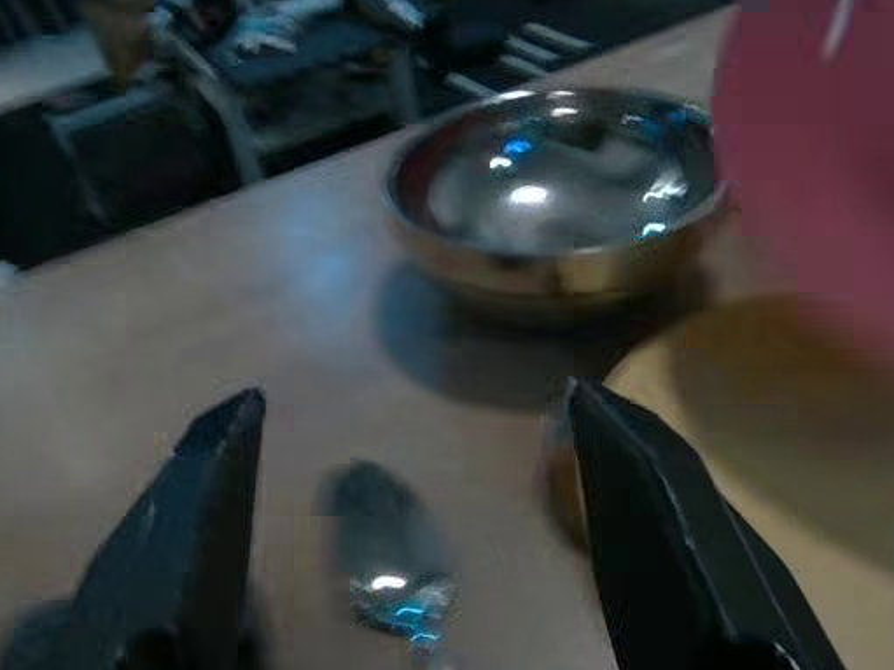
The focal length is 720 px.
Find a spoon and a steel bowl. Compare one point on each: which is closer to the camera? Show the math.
Spoon: pixel (391, 555), depth ≈ 23.9 cm
Steel bowl: pixel (557, 205), depth ≈ 33.2 cm
Comparison: 23.9 < 33.2
Closer to the camera: spoon
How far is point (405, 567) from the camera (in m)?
0.235
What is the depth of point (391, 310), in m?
0.345
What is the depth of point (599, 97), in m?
0.338
